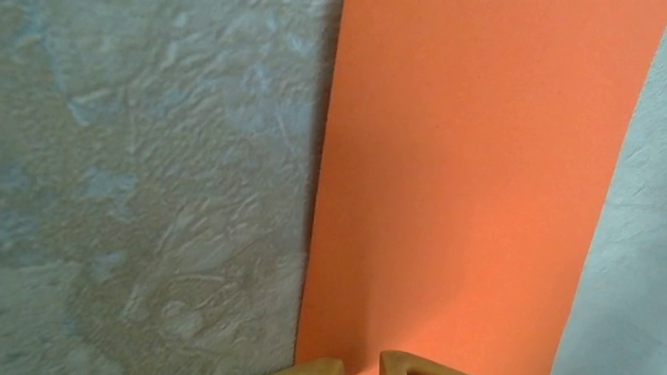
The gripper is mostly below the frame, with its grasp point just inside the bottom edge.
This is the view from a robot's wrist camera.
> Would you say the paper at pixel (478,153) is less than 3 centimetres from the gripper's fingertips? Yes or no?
No
